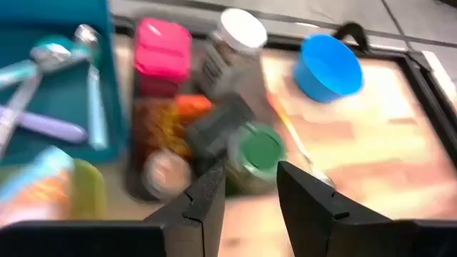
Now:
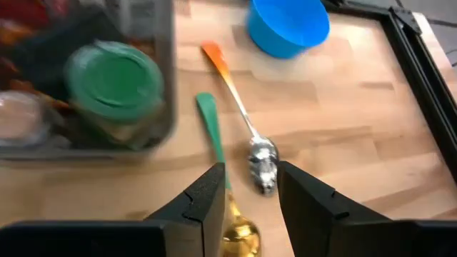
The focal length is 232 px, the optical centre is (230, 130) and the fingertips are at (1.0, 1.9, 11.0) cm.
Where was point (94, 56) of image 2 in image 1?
[248, 135]
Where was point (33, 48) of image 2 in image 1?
[202, 129]
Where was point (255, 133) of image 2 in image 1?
[313, 168]
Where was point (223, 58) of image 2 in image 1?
[280, 105]
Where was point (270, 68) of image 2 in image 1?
[317, 111]
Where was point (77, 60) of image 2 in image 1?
[237, 138]
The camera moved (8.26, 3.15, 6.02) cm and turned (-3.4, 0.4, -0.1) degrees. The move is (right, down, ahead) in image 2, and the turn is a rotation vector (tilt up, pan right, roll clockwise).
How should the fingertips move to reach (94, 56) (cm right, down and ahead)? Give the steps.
In image 1: (248, 135)
Lens distortion: small
With the camera's turn undone = (248, 135) rotated by (3.4, -0.4, 0.1) degrees = (246, 121)
Parallax in x = 246 - 94 = 152 px
Pixels from centre = 246 - 230 = 16 px
Depth = (focal length * move right - pixels from centre * move ahead) / parallax = (232 * 8.26 - 16 * 6.02) / 152 = (1916.32 - 96.32) / 152 = 1820 / 152 = 12.0 cm
Right of the camera = (x - centre x) * depth / focal length = (94 - 230) * 12.0 / 232 = -7.0 cm
Down from the camera = (y - centre y) * depth / focal length = (56 - 130) * 12.0 / 232 = -3.8 cm
From the fingertips = (right, down, depth) - fingertips = (-7.0, -3.8, 12.0) - (1.0, 1.9, 11.0) = (-8.0, -5.7, 1.0) cm
Between the fingers? no
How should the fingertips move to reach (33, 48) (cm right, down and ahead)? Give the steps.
In image 1: (202, 129)
Lens distortion: small
With the camera's turn undone = (202, 129) rotated by (3.4, -0.4, 0.1) degrees = (200, 115)
Parallax in x = 200 - 33 = 167 px
Pixels from centre = 200 - 230 = -30 px
Depth = (focal length * move right - pixels from centre * move ahead) / parallax = (232 * 8.26 - (-30) * 6.02) / 167 = (1916.32 - (-180.6)) / 167 = 2096.92 / 167 = 12.6 cm
Right of the camera ≈ -10.9 cm
Down from the camera ≈ -4.6 cm
From the fingertips = (right, down, depth) - fingertips = (-10.9, -4.6, 12.6) - (1.0, 1.9, 11.0) = (-11.9, -6.5, 1.6) cm
Between the fingers? no
